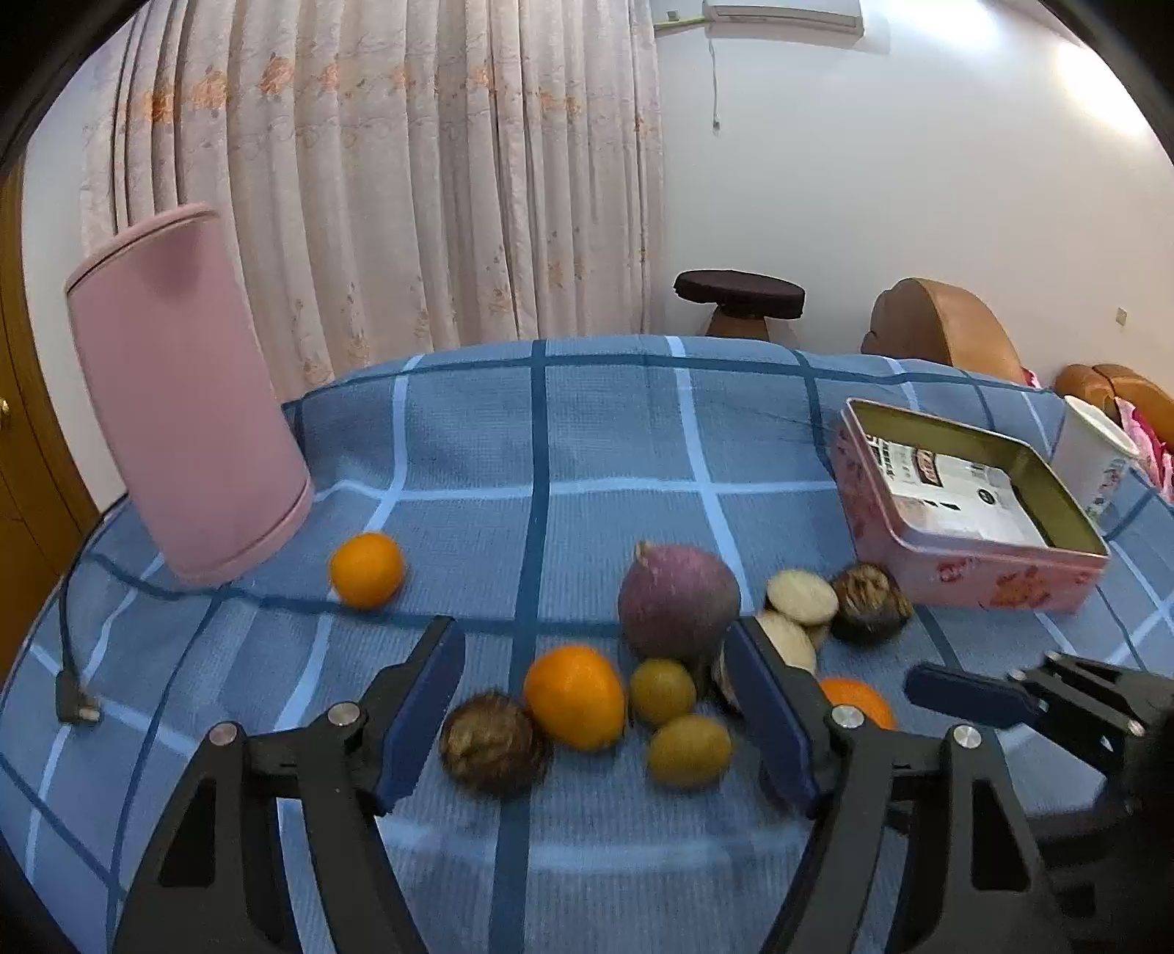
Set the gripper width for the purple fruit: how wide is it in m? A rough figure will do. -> 0.05 m
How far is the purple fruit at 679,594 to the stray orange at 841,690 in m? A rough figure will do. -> 0.07 m
